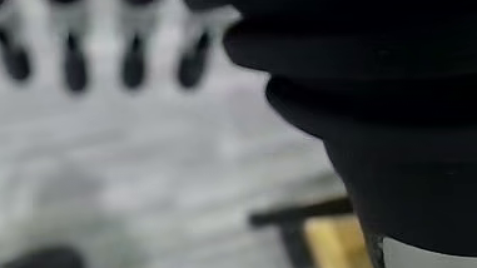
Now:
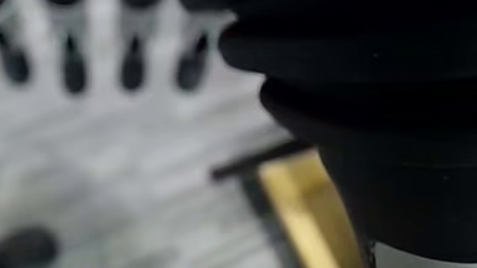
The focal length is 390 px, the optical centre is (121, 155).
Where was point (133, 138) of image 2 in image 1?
[174, 171]
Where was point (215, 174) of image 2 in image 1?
[255, 220]
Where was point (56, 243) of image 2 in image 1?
[84, 266]
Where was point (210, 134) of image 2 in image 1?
[254, 177]
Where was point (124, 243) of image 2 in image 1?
out of view
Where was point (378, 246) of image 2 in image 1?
moved
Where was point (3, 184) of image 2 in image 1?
[41, 199]
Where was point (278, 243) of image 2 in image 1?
out of view
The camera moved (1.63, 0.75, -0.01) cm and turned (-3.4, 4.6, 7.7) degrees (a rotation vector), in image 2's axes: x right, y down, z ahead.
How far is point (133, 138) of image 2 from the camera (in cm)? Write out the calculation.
Same point in image 1: (174, 171)
Lens distortion: small
Corrected for the turn = (174, 171) rotated by (3.4, -4.6, -7.7) degrees = (143, 143)
Shift in x = 143 − 133 = 10 px
Pixels from centre = 143 − 121 = 22 px
Depth = (focal length × move right − pixels from centre × move ahead) / shift = (390 × 1.63 − 22 × (-0.01)) / 10 = (635.7 − (-0.22)) / 10 = 635.92 / 10 = 63.6 cm
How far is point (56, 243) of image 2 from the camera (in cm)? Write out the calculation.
Same point in image 1: (84, 266)
Lens distortion: small
Corrected for the turn = (84, 266) rotated by (3.4, -4.6, -7.7) degrees = (67, 248)
Shift in x = 67 − 56 = 11 px
Pixels from centre = 67 − 121 = -54 px
Depth = (focal length × move right − pixels from centre × move ahead) / shift = (390 × 1.63 − (-54) × (-0.01)) / 11 = (635.7 − 0.54) / 11 = 635.16 / 11 = 57.7 cm
